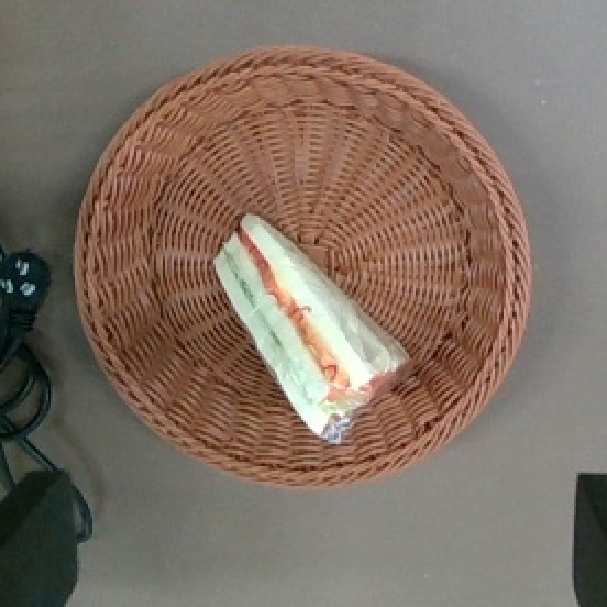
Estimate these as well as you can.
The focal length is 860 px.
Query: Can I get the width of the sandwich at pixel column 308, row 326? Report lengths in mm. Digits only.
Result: 61
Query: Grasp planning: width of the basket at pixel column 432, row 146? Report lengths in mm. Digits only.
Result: 290
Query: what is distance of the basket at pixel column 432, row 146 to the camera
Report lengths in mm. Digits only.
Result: 550
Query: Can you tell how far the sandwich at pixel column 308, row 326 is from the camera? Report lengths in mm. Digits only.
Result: 506
